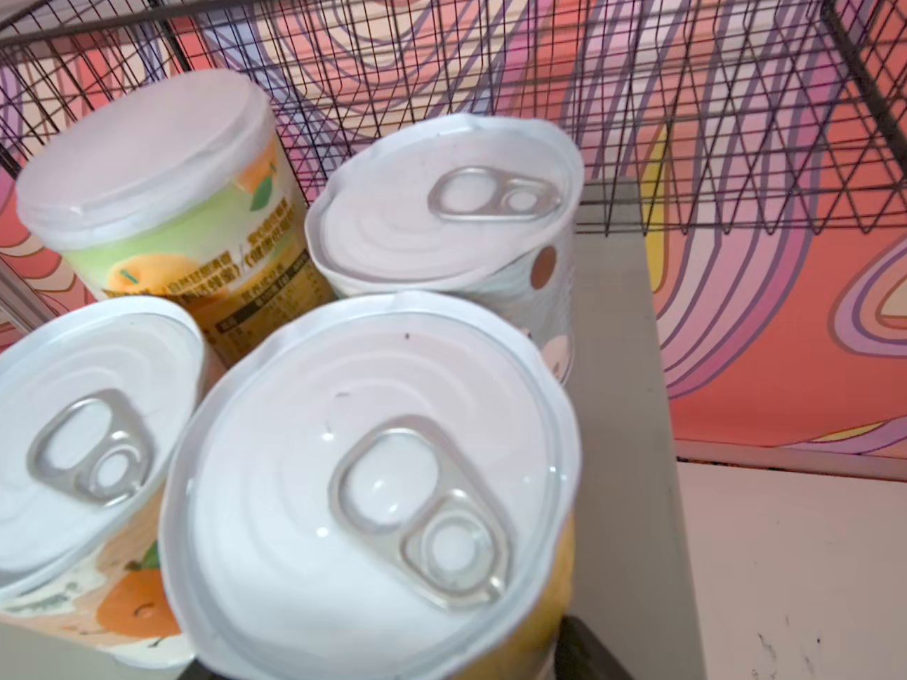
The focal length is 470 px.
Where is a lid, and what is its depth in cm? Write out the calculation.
Pixel: (160, 147)
Edges: (20, 219), (268, 99)
Size in pixels = √((268 − 20)² + (219 − 99)²) = 276 px
Real size ≈ 7.3 cm
Distance from the camera = focal length × real size / size in pixels = 470 × 7.3 / 276 = 12.4 cm
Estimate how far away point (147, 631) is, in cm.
11.2
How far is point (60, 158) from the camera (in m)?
0.136
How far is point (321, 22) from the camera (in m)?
0.321
